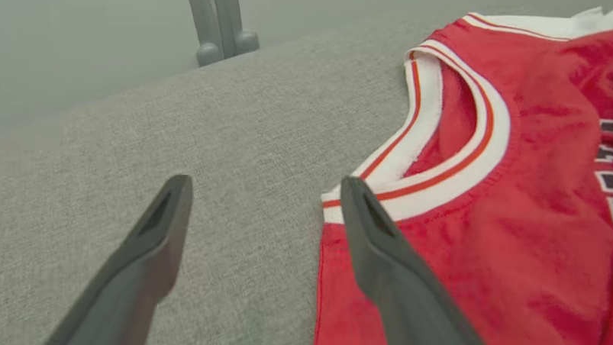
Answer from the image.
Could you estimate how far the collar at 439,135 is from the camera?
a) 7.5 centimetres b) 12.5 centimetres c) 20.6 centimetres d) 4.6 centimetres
c
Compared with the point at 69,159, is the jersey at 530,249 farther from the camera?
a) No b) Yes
a
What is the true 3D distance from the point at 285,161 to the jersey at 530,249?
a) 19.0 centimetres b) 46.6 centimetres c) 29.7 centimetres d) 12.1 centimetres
d
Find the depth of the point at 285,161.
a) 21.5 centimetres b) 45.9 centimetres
a
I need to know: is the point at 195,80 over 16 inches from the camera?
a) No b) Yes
a
